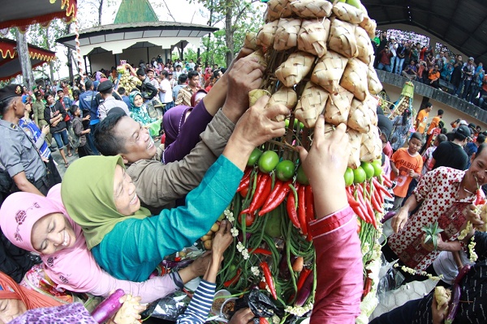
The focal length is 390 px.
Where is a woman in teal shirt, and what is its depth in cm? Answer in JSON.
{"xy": [171, 227], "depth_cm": 114.1}
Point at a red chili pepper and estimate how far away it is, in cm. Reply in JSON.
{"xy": [302, 210], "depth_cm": 114.1}
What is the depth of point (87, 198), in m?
1.164
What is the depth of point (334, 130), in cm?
109.1
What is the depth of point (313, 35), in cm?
106.8
